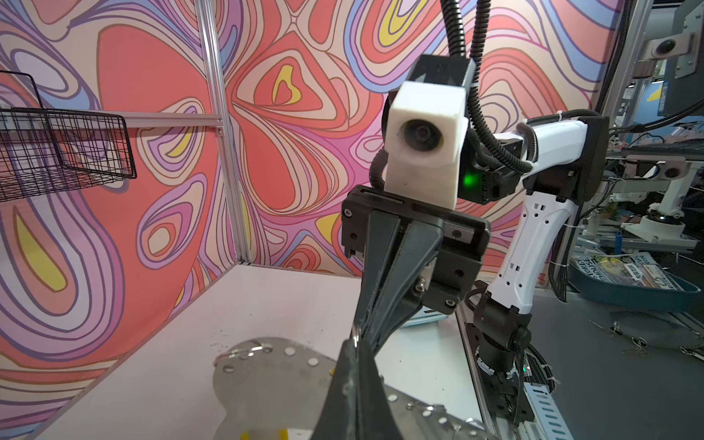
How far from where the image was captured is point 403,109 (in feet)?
0.388

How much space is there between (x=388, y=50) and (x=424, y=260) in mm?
652

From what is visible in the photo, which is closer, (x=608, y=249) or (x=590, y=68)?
(x=590, y=68)

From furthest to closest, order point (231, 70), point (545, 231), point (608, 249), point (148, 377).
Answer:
point (608, 249)
point (231, 70)
point (148, 377)
point (545, 231)

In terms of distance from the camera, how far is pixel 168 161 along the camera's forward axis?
0.638 metres

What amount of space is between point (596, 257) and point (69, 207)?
1.296m

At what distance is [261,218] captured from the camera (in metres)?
0.879

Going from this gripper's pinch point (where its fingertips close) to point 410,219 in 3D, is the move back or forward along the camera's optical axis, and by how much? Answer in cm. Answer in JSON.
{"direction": "forward", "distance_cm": 6.6}

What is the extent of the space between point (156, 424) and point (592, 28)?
44.46 inches

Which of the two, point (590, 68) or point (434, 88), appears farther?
point (590, 68)

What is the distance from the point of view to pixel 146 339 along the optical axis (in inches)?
22.65

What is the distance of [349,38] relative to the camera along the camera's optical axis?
646mm

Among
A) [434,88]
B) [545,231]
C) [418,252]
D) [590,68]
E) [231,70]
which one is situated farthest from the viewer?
[231,70]

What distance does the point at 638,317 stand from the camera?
2.032ft

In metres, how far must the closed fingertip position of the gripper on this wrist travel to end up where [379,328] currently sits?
0.033

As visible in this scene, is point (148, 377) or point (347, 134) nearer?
point (148, 377)

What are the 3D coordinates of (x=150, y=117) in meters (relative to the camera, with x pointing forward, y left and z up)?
(0.554, 0.461, 0.208)

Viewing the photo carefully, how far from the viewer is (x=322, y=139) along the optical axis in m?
0.744

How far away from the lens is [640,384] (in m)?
0.466

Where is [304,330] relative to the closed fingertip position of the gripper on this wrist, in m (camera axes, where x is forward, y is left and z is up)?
(0.500, 0.120, -0.206)

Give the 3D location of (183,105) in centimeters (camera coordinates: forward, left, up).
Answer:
(66.9, 46.7, 28.2)

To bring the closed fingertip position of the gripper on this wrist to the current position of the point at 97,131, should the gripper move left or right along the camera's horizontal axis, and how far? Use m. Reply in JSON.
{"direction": "left", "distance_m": 0.491}

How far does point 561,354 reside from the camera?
52.8cm

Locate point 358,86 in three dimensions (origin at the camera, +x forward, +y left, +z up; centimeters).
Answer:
(67.8, -1.1, 33.3)

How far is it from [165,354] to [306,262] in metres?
0.452

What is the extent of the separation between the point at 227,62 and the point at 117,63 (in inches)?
11.02

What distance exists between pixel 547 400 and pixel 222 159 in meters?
0.990
